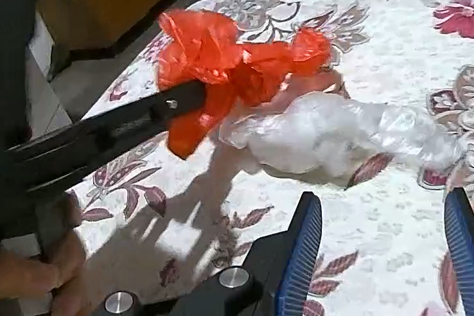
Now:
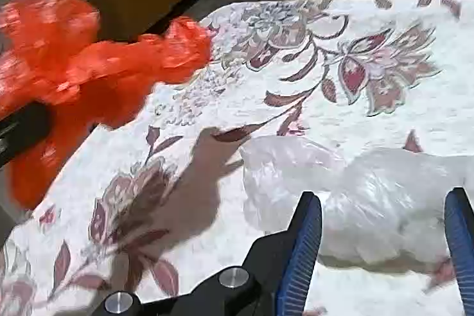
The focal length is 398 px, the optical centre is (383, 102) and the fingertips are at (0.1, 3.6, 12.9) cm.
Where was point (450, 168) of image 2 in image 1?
[366, 110]
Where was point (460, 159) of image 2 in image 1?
[378, 106]
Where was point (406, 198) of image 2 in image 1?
[322, 125]
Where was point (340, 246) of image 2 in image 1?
[278, 161]
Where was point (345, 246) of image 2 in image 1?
[282, 158]
